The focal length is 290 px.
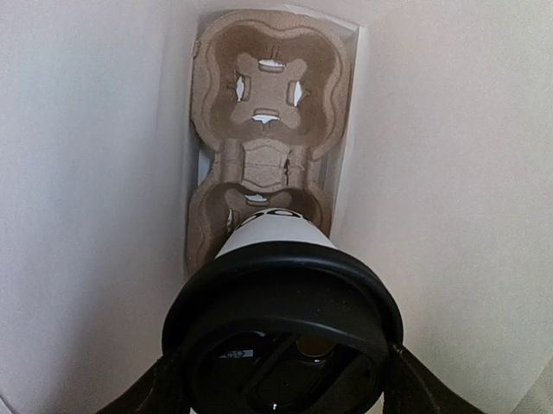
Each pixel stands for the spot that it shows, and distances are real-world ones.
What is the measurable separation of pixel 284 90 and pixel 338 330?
159 millimetres

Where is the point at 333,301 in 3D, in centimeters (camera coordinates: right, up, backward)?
(1.5, -2.7, -7.9)

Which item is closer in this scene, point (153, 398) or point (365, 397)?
point (153, 398)

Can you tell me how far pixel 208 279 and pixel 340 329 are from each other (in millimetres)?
41

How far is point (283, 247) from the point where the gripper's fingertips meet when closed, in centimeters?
4.2

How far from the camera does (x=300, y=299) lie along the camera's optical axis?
0.077 metres

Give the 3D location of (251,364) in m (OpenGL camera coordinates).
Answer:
(-0.009, -0.048, -0.080)

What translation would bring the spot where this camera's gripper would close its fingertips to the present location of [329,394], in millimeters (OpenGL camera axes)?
(15, -9, 9)

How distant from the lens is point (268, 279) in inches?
3.29

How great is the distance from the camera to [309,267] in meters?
0.087

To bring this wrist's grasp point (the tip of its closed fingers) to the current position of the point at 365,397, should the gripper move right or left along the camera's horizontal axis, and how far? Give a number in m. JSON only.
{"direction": "right", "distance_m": 0.027}

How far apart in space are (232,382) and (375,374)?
0.145 ft

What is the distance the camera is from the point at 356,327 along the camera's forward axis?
0.243 ft

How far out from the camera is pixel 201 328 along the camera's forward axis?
0.075 metres

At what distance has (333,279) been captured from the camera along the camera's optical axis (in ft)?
0.287

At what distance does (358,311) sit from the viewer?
0.081m

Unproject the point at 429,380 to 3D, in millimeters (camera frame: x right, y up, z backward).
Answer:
(39, -47, -61)

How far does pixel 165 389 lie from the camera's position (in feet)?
0.217

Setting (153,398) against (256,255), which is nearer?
(153,398)

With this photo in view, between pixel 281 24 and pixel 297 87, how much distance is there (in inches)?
1.75

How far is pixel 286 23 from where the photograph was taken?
0.532ft

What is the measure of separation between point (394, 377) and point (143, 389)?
0.072 metres

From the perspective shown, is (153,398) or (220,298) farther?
(220,298)

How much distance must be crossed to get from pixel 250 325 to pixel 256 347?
1.4cm
